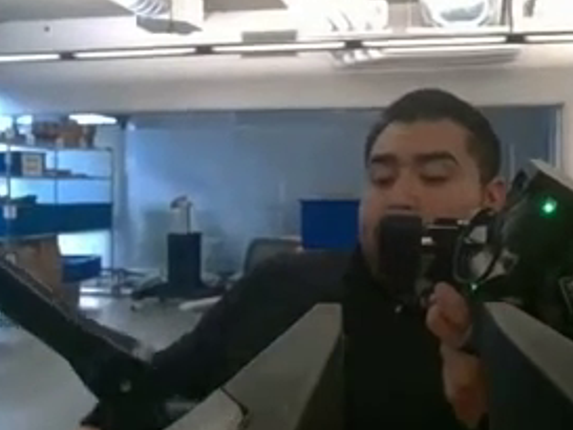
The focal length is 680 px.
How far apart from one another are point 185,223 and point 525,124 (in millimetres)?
2689

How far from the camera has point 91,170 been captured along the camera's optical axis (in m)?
5.374

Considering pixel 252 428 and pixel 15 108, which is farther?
pixel 15 108

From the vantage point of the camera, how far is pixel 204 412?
0.070m

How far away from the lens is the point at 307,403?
7.0 cm

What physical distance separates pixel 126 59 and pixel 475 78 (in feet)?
8.819

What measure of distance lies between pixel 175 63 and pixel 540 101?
280.2cm

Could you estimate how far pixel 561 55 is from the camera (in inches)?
191.55

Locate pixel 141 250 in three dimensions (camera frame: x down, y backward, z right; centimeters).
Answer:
(27.3, -534.6, -109.0)

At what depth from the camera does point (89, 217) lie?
209.95 inches

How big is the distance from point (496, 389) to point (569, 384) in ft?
0.069

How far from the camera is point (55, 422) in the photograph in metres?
3.488

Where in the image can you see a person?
(418,156)

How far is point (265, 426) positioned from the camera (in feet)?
0.215

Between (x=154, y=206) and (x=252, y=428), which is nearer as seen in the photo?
(x=252, y=428)

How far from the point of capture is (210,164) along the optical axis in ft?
17.453

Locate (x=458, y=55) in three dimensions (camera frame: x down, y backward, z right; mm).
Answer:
(-1223, -5107, 1323)
